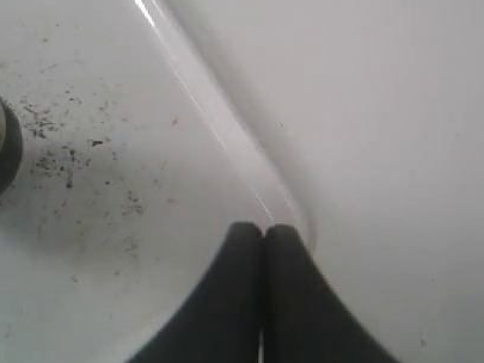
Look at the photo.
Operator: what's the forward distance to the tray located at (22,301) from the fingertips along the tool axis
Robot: 132 millimetres
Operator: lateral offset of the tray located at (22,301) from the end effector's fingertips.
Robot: 112 millimetres left
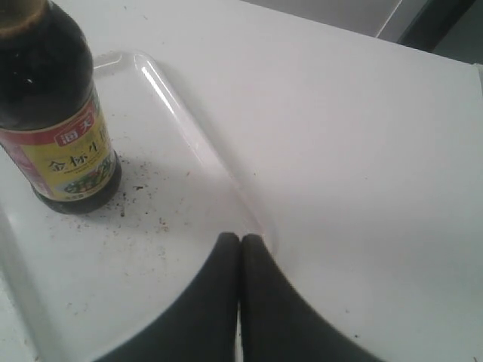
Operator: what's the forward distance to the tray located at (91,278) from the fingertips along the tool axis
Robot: 137 millimetres
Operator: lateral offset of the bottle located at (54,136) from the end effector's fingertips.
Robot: 98 millimetres left
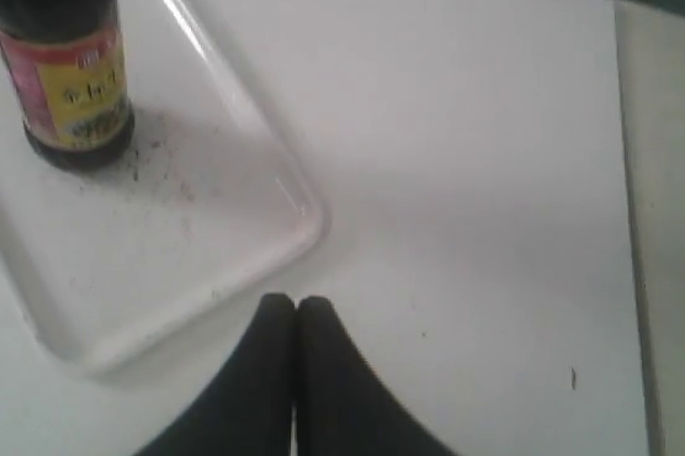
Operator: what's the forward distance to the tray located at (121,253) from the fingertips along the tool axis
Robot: 241 millimetres
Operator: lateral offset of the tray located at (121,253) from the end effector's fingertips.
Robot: 106 millimetres left
